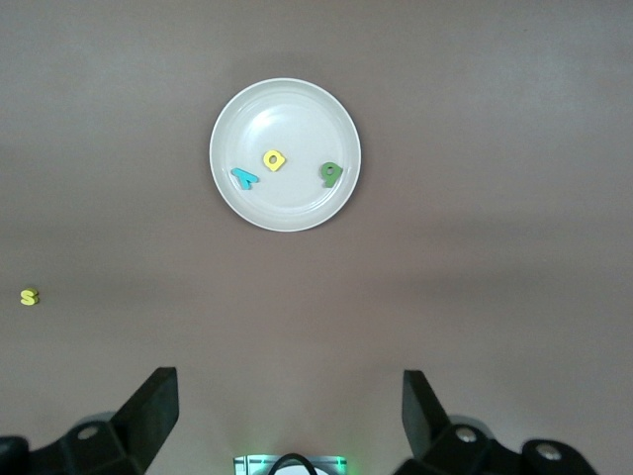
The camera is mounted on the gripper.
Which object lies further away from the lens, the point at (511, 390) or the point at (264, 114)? The point at (511, 390)
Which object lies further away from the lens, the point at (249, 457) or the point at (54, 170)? The point at (249, 457)
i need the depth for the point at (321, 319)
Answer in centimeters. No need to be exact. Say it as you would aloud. Fifty-nine centimetres
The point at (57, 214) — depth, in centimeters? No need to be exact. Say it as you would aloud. Fifty-five centimetres
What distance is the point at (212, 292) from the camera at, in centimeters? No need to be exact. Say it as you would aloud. Fifty-eight centimetres
